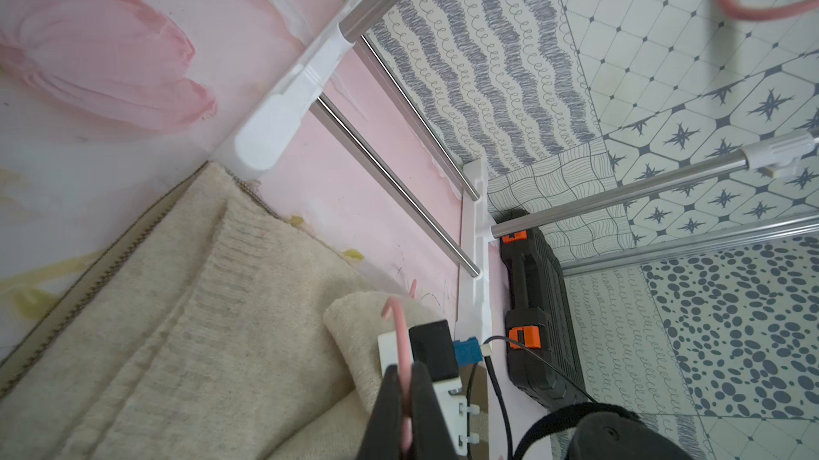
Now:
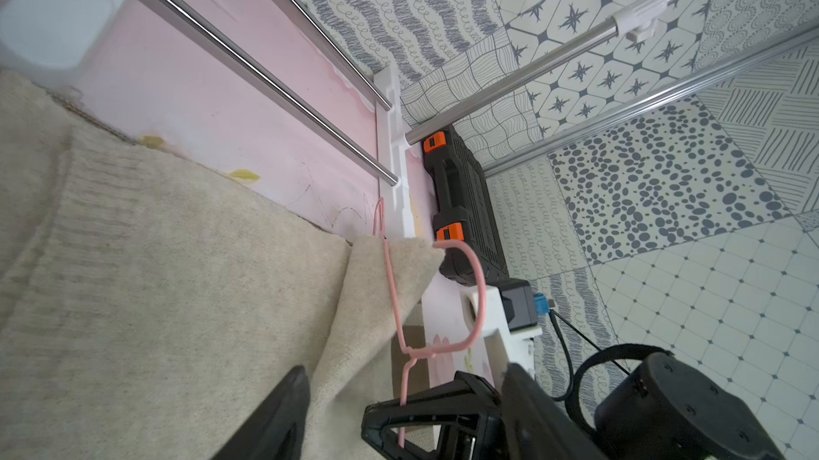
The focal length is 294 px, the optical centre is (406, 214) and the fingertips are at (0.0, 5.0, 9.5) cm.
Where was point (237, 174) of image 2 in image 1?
[348, 253]
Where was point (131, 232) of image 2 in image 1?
[248, 298]
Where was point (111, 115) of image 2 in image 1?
[271, 196]
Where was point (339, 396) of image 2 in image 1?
out of view
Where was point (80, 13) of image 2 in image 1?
[280, 129]
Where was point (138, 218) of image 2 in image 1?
[255, 285]
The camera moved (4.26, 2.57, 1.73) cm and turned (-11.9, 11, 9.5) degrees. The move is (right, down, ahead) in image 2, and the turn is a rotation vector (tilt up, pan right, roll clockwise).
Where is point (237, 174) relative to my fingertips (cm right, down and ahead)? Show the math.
Match in image 1: (348, 253)
Lens distortion: small
Corrected for the turn = (348, 253) rotated by (11.9, -11, -9.5) degrees = (290, 207)
Parallax in x = 290 − 237 = 53 px
Pixels from centre = 290 − 406 = -116 px
Depth = (focal length × move right − pixels from centre × move ahead) ÷ parallax = (294 × 4.26 − (-116) × 1.73) ÷ 53 = (1252.44 − (-200.68)) ÷ 53 = 1453.12 ÷ 53 = 27.4 cm
Right of the camera ≈ -15.8 cm
Down from the camera ≈ -3.5 cm
From the fingertips = (right, down, depth) − fingertips = (-15.8, -3.5, 27.4) − (0.0, 5.0, 9.5) = (-15.8, -8.5, 17.9) cm
Is that point where the fingertips would close? no
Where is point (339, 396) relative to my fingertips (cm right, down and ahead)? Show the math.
Match in image 1: out of view, so can't triangulate
Depth ≈ 25.7 cm
Right of the camera ≈ -5.9 cm
Down from the camera ≈ 14.9 cm
From the fingertips = (right, down, depth) − fingertips = (-5.9, 14.9, 25.7) − (0.0, 5.0, 9.5) = (-5.9, 9.9, 16.2) cm
Is that point where the fingertips would close? no
